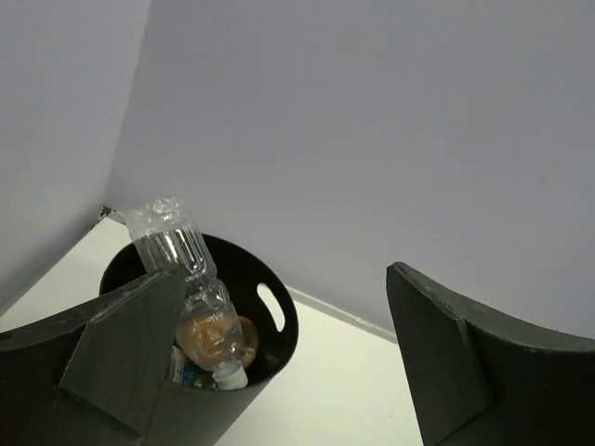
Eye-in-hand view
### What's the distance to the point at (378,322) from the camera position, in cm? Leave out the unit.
86.7

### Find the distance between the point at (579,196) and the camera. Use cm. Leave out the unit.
65.9

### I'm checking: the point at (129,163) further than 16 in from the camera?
Yep.

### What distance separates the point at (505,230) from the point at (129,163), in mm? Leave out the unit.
746

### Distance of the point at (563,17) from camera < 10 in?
Nope.

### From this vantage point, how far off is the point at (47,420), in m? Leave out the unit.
0.070

